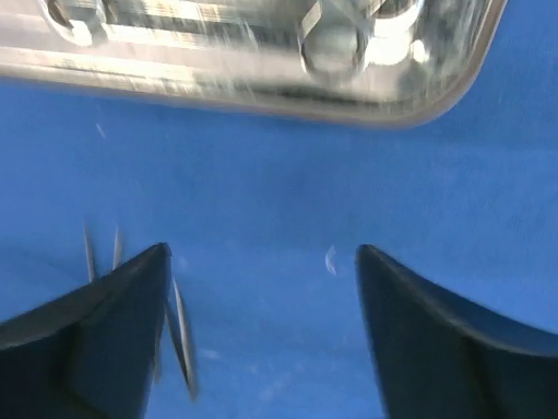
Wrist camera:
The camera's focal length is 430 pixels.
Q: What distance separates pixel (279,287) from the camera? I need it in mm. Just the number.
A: 249
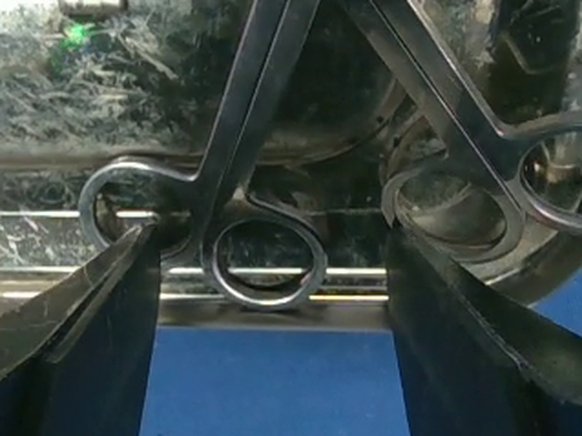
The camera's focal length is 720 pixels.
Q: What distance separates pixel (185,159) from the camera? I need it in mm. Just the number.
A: 140
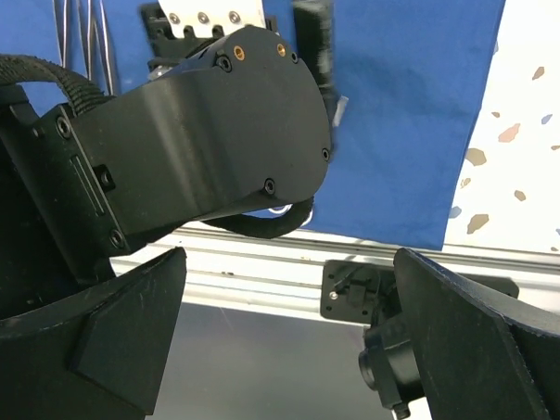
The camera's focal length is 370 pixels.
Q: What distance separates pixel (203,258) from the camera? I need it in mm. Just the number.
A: 433
